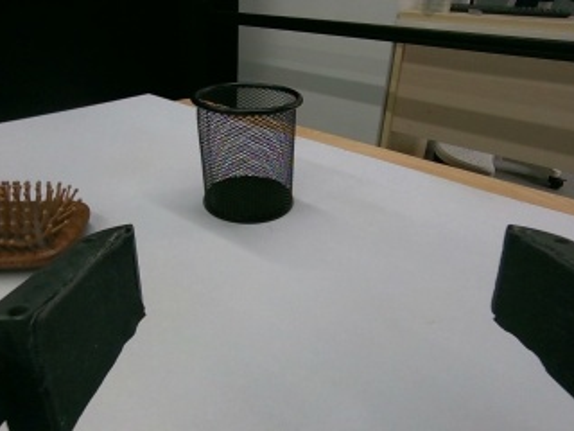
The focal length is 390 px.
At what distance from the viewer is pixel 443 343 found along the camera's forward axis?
22.2 cm

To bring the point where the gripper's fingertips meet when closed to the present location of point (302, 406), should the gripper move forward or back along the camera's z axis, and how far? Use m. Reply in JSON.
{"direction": "forward", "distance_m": 0.071}

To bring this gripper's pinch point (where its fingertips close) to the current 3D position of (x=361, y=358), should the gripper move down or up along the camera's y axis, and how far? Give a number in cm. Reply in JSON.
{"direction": "down", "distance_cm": 7.0}

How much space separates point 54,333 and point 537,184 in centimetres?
212.9

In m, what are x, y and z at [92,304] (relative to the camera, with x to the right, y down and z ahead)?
(-0.036, 0.016, 0.071)

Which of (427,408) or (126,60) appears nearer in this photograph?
(427,408)

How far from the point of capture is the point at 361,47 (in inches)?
56.30

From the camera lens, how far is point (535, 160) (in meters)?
1.300

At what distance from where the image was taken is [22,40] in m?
1.196

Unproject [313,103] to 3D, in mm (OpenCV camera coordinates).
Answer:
(109, -471, 1642)

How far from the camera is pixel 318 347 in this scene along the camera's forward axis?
0.215 meters

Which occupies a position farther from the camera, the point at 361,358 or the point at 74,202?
the point at 74,202

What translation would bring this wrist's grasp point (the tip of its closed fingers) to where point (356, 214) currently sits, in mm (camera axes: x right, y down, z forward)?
(55, -7, 237)

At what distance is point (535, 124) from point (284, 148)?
1.250 metres

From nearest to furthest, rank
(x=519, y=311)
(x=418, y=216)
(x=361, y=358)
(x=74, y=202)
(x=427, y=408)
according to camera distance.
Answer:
(x=519, y=311), (x=427, y=408), (x=361, y=358), (x=74, y=202), (x=418, y=216)

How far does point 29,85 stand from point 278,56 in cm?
93.6

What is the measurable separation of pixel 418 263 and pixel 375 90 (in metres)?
1.308

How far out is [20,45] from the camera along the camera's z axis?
119.8 cm

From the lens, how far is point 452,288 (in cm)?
26.6

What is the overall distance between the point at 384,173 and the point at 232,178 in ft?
0.647

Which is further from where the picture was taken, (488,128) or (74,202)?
(488,128)

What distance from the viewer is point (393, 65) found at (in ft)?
4.598

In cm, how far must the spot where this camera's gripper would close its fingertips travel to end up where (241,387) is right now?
11.5

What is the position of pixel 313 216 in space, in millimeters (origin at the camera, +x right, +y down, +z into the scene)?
(23, 1, 344)

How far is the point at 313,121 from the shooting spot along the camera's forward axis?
167.4 centimetres

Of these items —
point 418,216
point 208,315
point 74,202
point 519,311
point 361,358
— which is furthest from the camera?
point 418,216

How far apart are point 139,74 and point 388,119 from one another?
996mm
